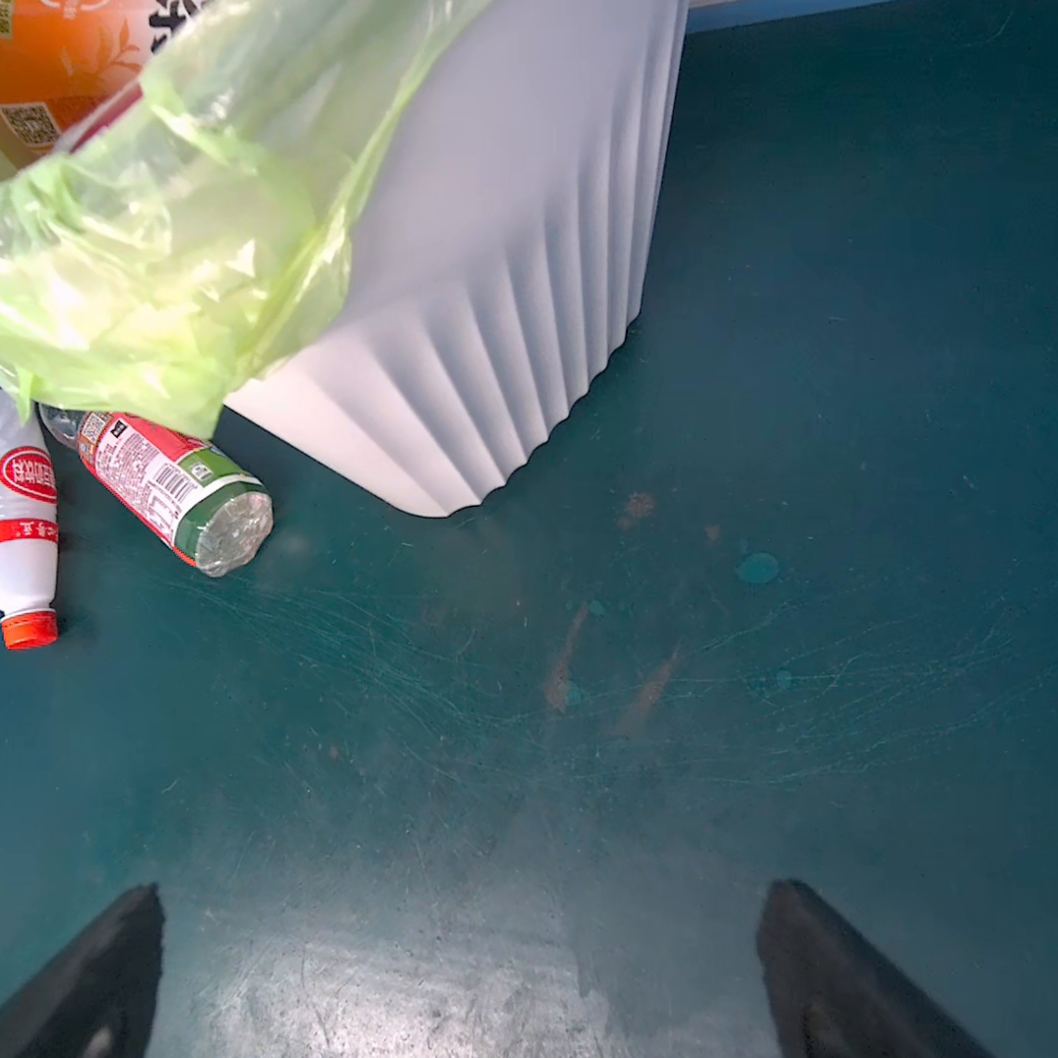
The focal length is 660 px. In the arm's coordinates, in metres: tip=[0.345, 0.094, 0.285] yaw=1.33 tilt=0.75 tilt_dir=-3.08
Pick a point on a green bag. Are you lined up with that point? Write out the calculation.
Green bag: pixel (133, 272)
Going straight down, the gripper lands at: (581, 772)
Error right in the picture: about -0.045 m
Error up in the picture: about 0.090 m
Picture right, in the arm's axes = (cos(yaw), sin(yaw)) = (cos(1.33), sin(1.33)) = (0.238, 0.971)
Picture up, in the arm's axes = (-sin(yaw), cos(yaw)) = (-0.971, 0.238)
Move = error right * picture right + error up * picture up = -0.045 * (0.238, 0.971) + 0.090 * (-0.971, 0.238) = (-0.098, -0.022) m
Goal = tip + move = (0.345, 0.094) + (-0.098, -0.022) = (0.247, 0.072) m
Length of the move = sqrt((-0.098)^2 + (-0.022)^2) = 0.100 m
Lined up (within 0.02 m)? 0.100 >= 0.02, so no
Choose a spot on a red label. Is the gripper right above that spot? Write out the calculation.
Red label: pixel (8, 529)
Going straight down, the gripper lands at: (581, 772)
Error right in the picture: about -0.355 m
Error up in the picture: about 0.136 m
Picture right, in the arm's axes = (cos(yaw), sin(yaw)) = (cos(1.33), sin(1.33)) = (0.238, 0.971)
Picture up, in the arm's axes = (-sin(yaw), cos(yaw)) = (-0.971, 0.238)
Move = error right * picture right + error up * picture up = -0.355 * (0.238, 0.971) + 0.136 * (-0.971, 0.238) = (-0.217, -0.312) m
Goal = tip + move = (0.345, 0.094) + (-0.217, -0.312) = (0.128, -0.218) m
Length of the move = sqrt((-0.217)^2 + (-0.312)^2) = 0.380 m
Lined up (within 0.02 m)? 0.380 >= 0.02, so no
